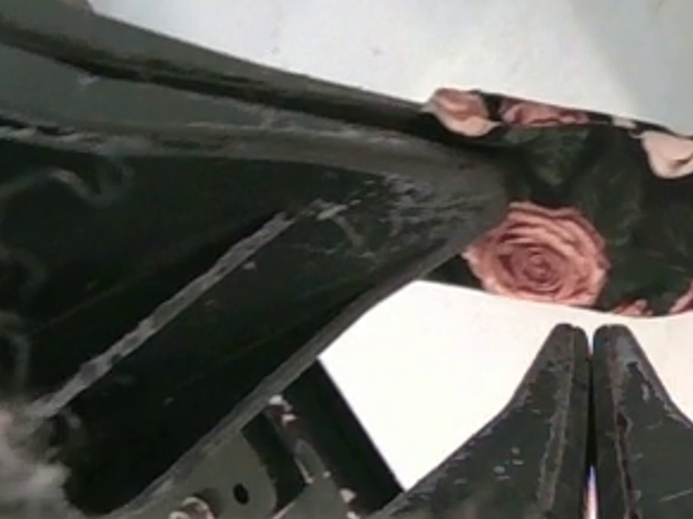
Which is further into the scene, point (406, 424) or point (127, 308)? point (406, 424)
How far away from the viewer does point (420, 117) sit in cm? 16.3
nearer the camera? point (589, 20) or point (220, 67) point (220, 67)
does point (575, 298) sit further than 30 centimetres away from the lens No.
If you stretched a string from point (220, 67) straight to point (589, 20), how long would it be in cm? 9.8
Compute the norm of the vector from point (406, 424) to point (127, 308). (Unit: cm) 14.2
